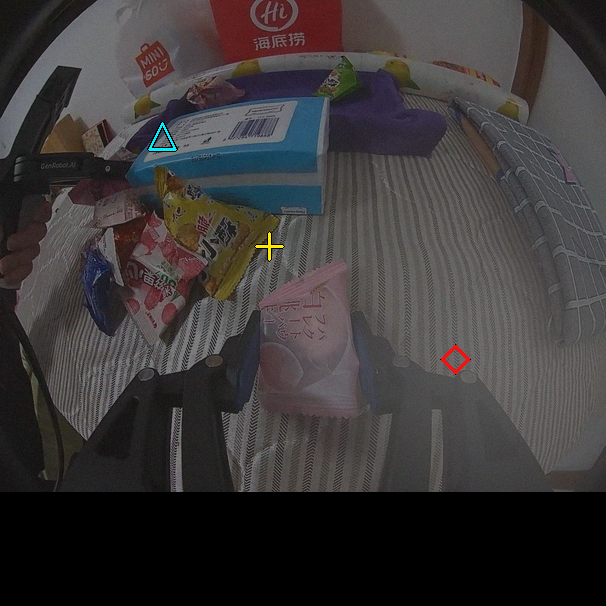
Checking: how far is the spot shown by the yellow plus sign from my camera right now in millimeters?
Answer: ~153 millimetres
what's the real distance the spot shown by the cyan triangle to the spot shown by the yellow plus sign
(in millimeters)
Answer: ~139 millimetres
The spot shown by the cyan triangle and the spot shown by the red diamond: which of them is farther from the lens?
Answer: the spot shown by the cyan triangle
